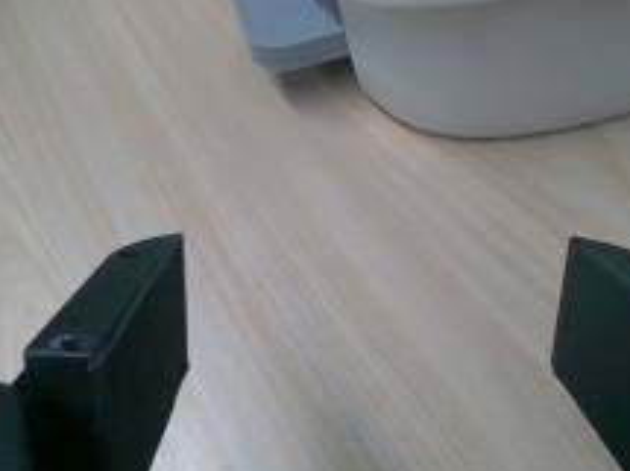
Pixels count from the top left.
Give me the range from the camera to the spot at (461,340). 17.2 cm.
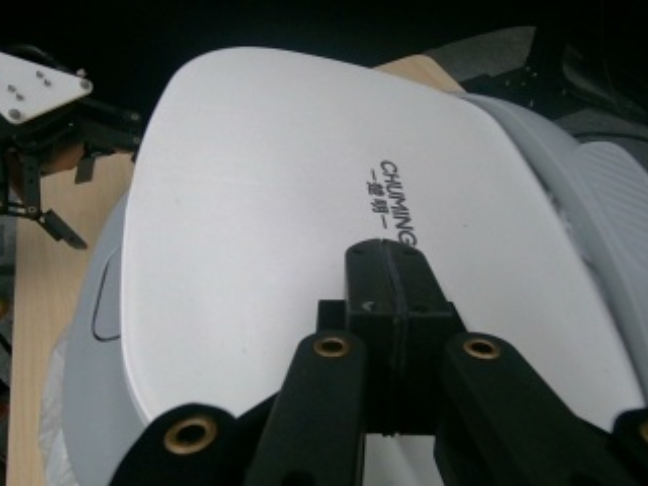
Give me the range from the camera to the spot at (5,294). 132.2 cm.
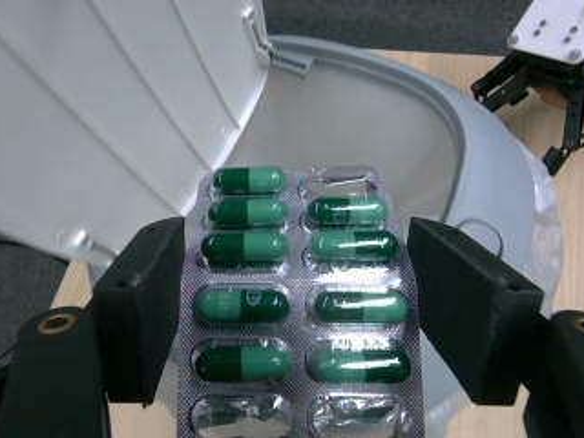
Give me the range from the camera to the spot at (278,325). 8.1 cm.
